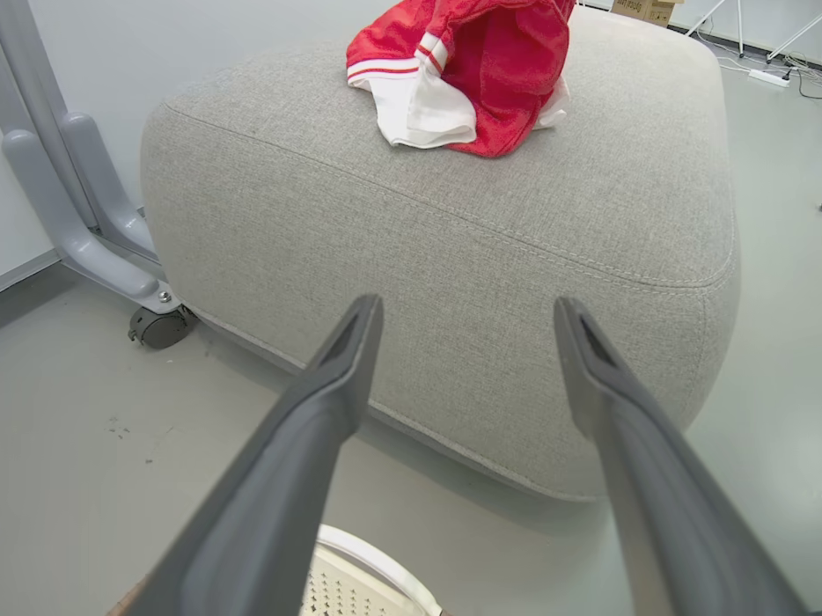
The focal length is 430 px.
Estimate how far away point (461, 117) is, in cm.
31.2
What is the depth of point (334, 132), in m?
0.34
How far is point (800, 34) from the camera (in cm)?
287.5
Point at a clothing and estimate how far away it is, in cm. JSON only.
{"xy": [473, 66], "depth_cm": 30.7}
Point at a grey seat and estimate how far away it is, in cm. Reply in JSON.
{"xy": [465, 228], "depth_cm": 29.6}
